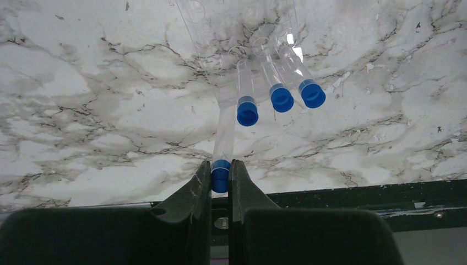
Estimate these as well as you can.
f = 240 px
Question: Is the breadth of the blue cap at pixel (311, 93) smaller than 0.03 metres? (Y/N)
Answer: Y.

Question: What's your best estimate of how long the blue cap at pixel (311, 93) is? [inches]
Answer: 0.7 inches.

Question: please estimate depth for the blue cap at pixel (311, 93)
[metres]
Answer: 0.142 metres.

